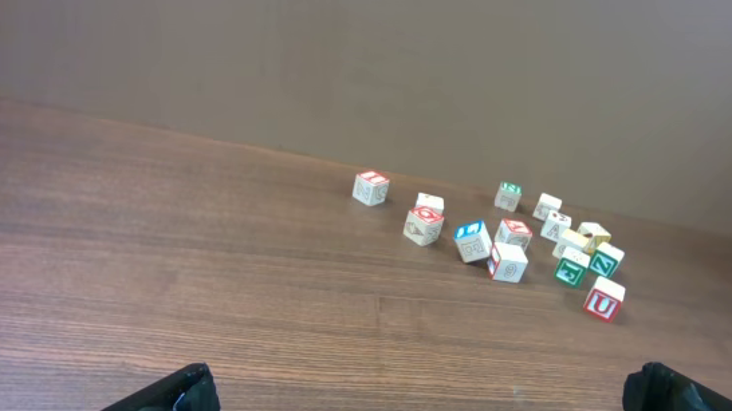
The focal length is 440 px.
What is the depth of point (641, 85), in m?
0.612
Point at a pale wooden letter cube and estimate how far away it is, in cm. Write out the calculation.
Pixel: (506, 263)
Opposite edges: (488, 259), (525, 266)
Apparent size = √((525 - 488)² + (266 - 259)²) = 38 px
Actual size ≈ 3.9 cm
Distance from the camera = focal length × actual size / apparent size = 440 × 3.9 / 38 = 45.2 cm
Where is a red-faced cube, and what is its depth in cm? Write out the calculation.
Pixel: (605, 299)
Opposite edges: (597, 315), (613, 282)
Apparent size = √((613 - 597)² + (315 - 282)²) = 37 px
Actual size ≈ 4.0 cm
Distance from the camera = focal length × actual size / apparent size = 440 × 4.0 / 37 = 47.6 cm
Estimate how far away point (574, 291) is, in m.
0.482
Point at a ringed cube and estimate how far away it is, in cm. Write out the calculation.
Pixel: (422, 225)
Opposite edges: (417, 243), (428, 208)
Apparent size = √((428 - 417)² + (243 - 208)²) = 37 px
Actual size ≈ 4.0 cm
Distance from the camera = focal length × actual size / apparent size = 440 × 4.0 / 37 = 47.6 cm
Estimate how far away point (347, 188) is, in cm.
54.8
